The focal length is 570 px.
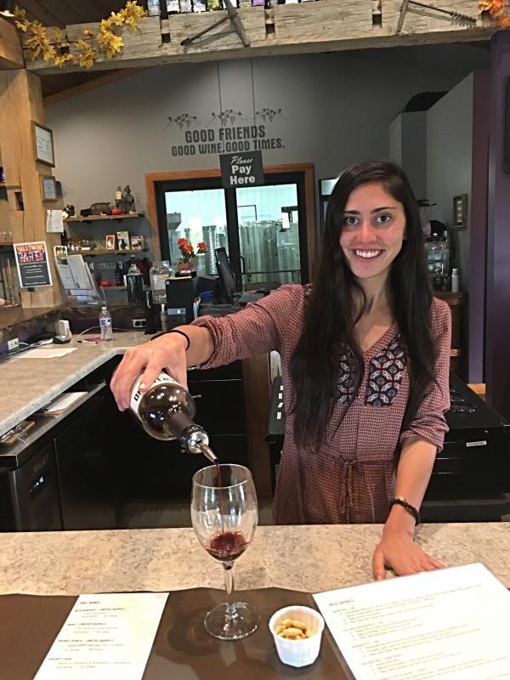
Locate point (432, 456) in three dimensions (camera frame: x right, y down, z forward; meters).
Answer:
(0.42, 0.28, 1.35)

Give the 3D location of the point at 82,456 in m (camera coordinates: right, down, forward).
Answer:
(-0.79, 0.53, 2.62)

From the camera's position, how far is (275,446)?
7.20 ft

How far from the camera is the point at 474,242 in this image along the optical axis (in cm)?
430

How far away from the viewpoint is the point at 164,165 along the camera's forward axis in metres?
7.00

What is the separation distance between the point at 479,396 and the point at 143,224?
5379 millimetres

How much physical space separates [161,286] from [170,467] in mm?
1158

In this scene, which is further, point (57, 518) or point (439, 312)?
point (57, 518)

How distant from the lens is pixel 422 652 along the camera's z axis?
29.5 inches

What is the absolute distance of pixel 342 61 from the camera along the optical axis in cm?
662

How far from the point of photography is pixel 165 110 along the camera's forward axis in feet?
22.7

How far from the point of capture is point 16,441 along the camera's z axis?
215 centimetres

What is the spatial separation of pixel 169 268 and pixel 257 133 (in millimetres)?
3697

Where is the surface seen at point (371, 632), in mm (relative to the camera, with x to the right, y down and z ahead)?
(160, 404, 790)

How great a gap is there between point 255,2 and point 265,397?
7.32ft

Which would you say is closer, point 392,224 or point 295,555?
point 295,555

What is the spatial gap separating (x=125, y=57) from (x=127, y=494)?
8.43 feet

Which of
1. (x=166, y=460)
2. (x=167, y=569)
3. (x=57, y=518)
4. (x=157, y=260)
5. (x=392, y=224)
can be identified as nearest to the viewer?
(x=167, y=569)

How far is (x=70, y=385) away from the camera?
2.54 metres

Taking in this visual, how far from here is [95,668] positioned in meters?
0.76

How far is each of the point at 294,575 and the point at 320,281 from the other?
767 millimetres

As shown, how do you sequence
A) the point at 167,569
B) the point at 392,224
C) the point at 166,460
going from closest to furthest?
1. the point at 167,569
2. the point at 392,224
3. the point at 166,460

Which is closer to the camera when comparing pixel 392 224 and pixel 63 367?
pixel 392 224
